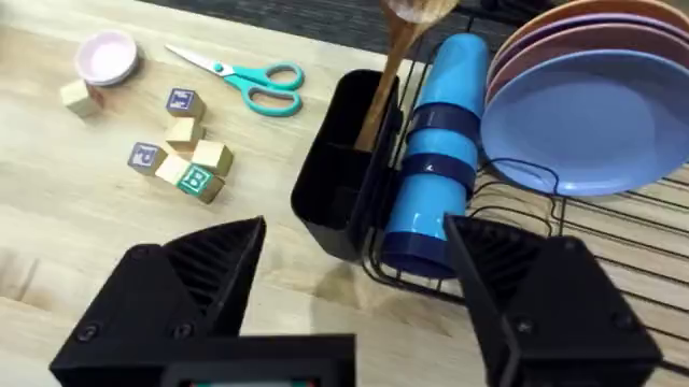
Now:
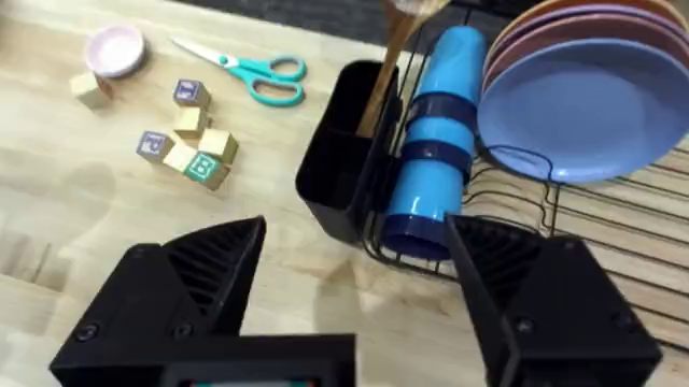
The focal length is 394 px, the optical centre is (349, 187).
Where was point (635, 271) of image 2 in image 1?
[646, 289]
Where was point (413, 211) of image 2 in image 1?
[414, 228]
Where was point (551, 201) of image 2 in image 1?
[557, 216]
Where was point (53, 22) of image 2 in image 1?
[44, 29]
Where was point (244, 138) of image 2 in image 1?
[240, 149]
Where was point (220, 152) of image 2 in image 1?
[214, 164]
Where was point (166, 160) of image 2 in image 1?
[158, 173]
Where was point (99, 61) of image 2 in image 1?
[91, 69]
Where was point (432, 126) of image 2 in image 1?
[433, 138]
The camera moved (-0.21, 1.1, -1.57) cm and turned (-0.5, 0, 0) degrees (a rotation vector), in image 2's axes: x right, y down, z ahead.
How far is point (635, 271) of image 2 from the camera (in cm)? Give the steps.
Match in image 1: (646, 289)
Lens distortion: small
Corrected for the turn = (646, 289) rotated by (0.5, 0, 0) degrees = (645, 285)
Shift in y = 285 - 271 = 14 px
Pixels from centre = 285 - 187 = 98 px
Depth = (focal length * move down - pixels from centre * move ahead) / shift = (394 * 1.1 - 98 * (-1.57)) / 14 = (433.4 - (-153.86)) / 14 = 587.26 / 14 = 41.9 cm
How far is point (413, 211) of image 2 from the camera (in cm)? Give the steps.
Match in image 1: (414, 228)
Lens distortion: small
Corrected for the turn = (414, 228) rotated by (0.5, 0, 0) degrees = (414, 225)
Shift in y = 225 - 211 = 14 px
Pixels from centre = 225 - 187 = 38 px
Depth = (focal length * move down - pixels from centre * move ahead) / shift = (394 * 1.1 - 38 * (-1.57)) / 14 = (433.4 - (-59.66)) / 14 = 493.06 / 14 = 35.2 cm
